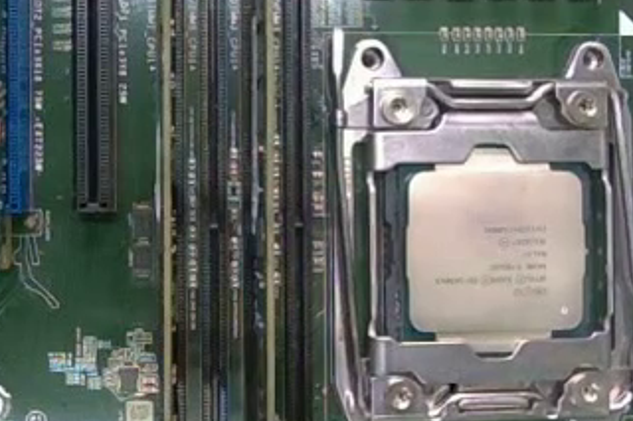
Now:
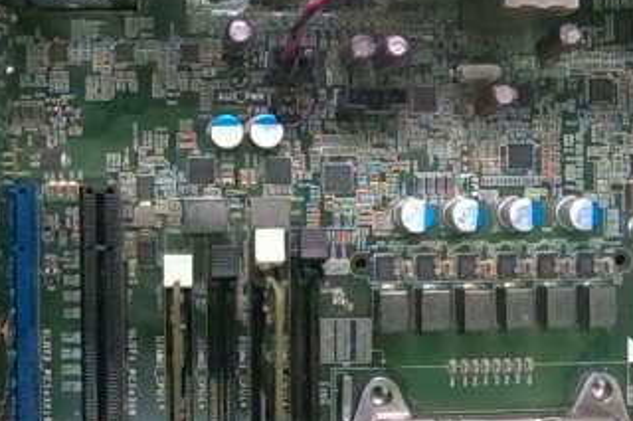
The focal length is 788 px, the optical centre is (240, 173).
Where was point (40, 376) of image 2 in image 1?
[31, 34]
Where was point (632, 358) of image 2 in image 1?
[623, 31]
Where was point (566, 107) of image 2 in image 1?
out of view
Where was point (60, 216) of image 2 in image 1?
out of view
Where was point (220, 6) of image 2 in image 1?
out of view
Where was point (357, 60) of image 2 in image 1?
out of view
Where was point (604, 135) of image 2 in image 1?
out of view
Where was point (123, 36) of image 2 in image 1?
out of view
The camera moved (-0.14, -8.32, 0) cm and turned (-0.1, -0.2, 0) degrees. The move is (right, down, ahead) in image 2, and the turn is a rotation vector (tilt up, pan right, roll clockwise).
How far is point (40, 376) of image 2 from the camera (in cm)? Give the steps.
Match in image 1: (31, 34)
Lens distortion: small
Without the rotation = (31, 34) rotated by (0.1, 0.2, 0) degrees = (34, 33)
Parallax in y = 33 - 376 = -343 px
Pixels from centre = 33 - 173 = -140 px
Depth = (focal length × move down - pixels from centre × move ahead) / parallax = (788 × (-8.32) - (-140) × 0) / (-343) = (-6556.16 - 0) / (-343) = -6556.16 / (-343) = 19.1 cm
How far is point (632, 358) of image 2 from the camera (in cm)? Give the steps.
Match in image 1: (623, 31)
Lens distortion: small
Without the rotation = (623, 31) rotated by (0.1, 0.2, 0) degrees = (627, 29)
Parallax in y = 29 - 358 = -329 px
Pixels from centre = 29 - 173 = -144 px
Depth = (focal length × move down - pixels from centre × move ahead) / parallax = (788 × (-8.32) - (-144) × 0) / (-329) = (-6556.16 - 0) / (-329) = -6556.16 / (-329) = 19.9 cm
